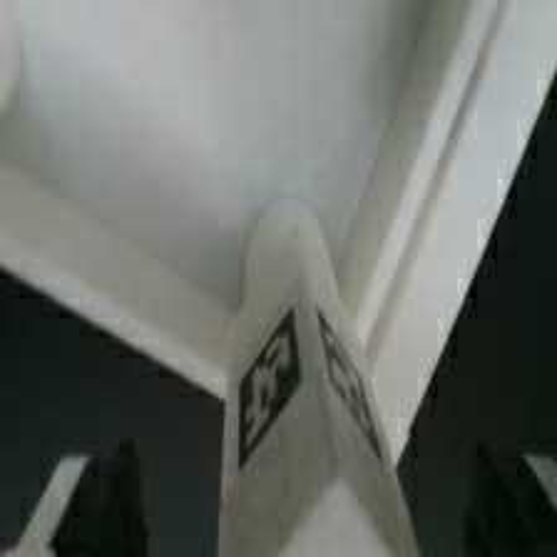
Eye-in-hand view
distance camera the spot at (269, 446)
around 8.5 centimeters
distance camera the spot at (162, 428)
around 17.2 centimeters
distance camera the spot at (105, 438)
around 17.1 centimeters
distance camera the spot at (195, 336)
around 13.5 centimeters
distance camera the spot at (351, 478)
around 6.9 centimeters
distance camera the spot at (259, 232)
around 14.1 centimeters
